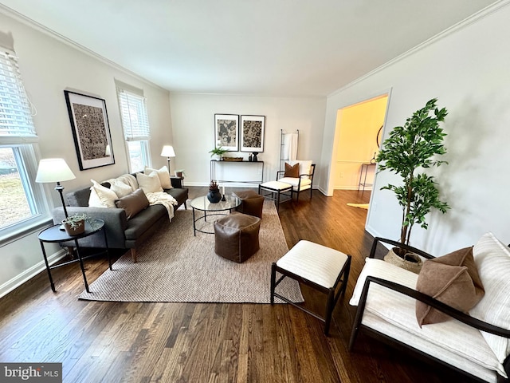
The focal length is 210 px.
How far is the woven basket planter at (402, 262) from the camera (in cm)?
191.4
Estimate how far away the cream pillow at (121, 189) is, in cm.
279.9
